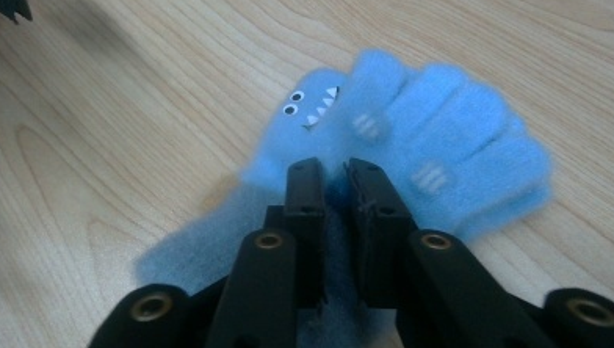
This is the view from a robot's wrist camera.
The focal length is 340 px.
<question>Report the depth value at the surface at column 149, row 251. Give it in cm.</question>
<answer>approx. 12.2 cm</answer>
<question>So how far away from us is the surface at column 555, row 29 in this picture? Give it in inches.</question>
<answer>approx. 6.2 in</answer>
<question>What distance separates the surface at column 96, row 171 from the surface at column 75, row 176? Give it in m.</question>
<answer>approx. 0.008 m</answer>
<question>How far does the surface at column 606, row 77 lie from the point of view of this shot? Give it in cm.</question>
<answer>approx. 14.6 cm</answer>
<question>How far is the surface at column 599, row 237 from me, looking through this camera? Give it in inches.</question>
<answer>approx. 4.8 in</answer>
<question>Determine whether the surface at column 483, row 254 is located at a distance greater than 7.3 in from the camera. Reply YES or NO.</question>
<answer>NO</answer>
